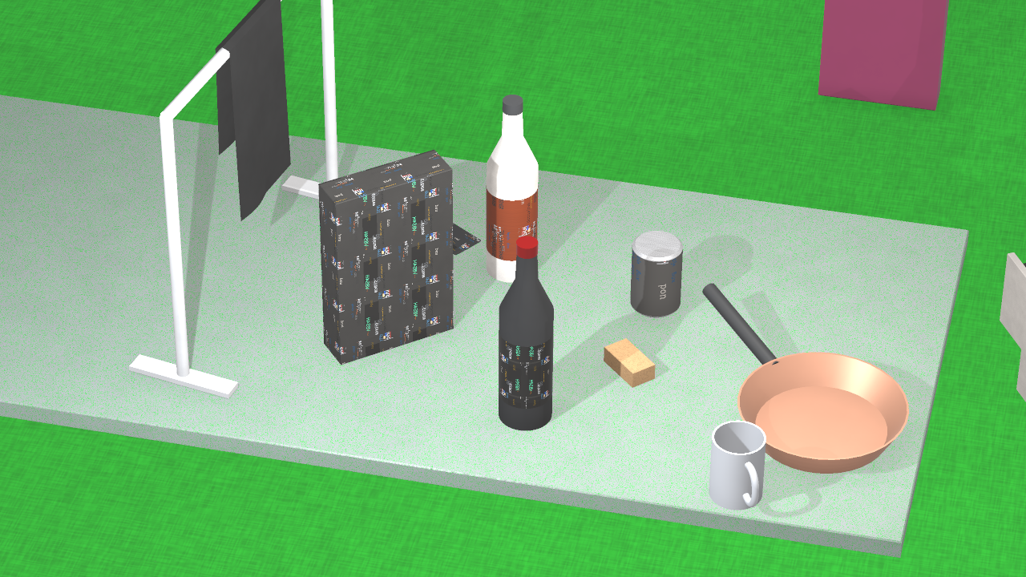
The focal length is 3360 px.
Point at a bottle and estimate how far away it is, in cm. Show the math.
Location: (526, 345)
Edges: (498, 333), (553, 333)
Span in the image = 553 - 498 = 55 px
Real span ≈ 7.5 cm
Depth = focal length × real span / span in the image = 3360 × 7.5 / 55 = 458.2 cm
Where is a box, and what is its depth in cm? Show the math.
Location: (386, 256)
Edges: (321, 259), (452, 254)
Span in the image = √((452 - 321)² + (259 - 254)²) = 131 px
Real span ≈ 19.5 cm
Depth = focal length × real span / span in the image = 3360 × 19.5 / 131 = 500.2 cm
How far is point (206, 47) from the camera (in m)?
7.06
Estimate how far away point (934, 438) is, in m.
6.04
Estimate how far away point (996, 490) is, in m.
5.93
